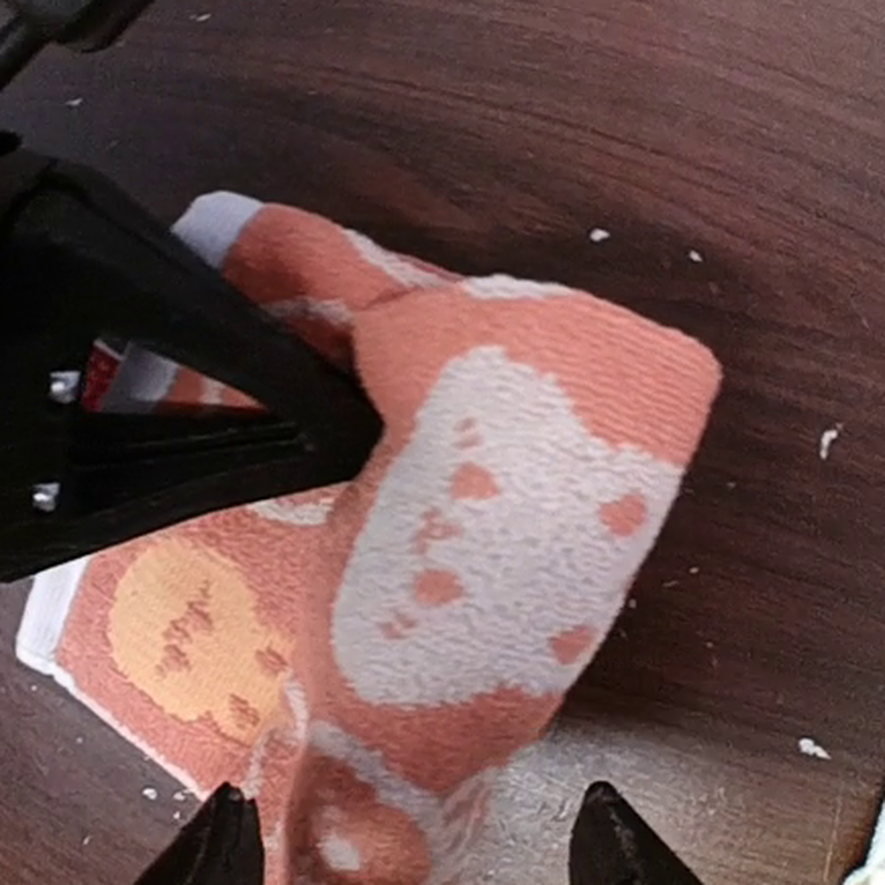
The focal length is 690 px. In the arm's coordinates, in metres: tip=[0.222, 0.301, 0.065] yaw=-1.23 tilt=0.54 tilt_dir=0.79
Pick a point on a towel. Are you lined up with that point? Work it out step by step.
Towel: at (347, 653)
Spot straight below the gripper: (421, 807)
Offset right in the picture ≈ -0.012 m
Offset up in the picture ≈ 0.024 m
Picture right, in the arm's axes = (cos(yaw), sin(yaw)) = (cos(-1.23), sin(-1.23)) = (0.334, -0.942)
Picture up, in the arm's axes = (-sin(yaw), cos(yaw)) = (0.942, 0.334)
Move = offset right · picture right + offset up · picture up = -0.012 · (0.334, -0.942) + 0.024 · (0.942, 0.334) = (0.019, 0.019) m
Target = tip + move = (0.222, 0.301) + (0.019, 0.019) = (0.241, 0.320) m
Distance to move = √(0.019² + 0.019²) = 0.027 m
Lined up (within 0.02 m)? 0.027 ≥ 0.02, so no
